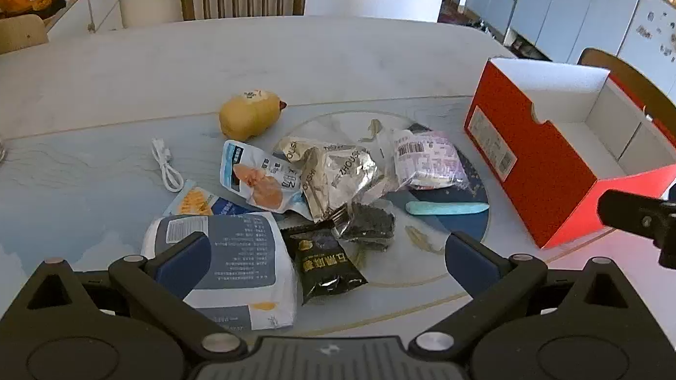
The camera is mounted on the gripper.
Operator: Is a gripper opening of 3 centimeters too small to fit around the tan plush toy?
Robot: Yes.
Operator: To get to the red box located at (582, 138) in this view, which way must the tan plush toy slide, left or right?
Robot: right
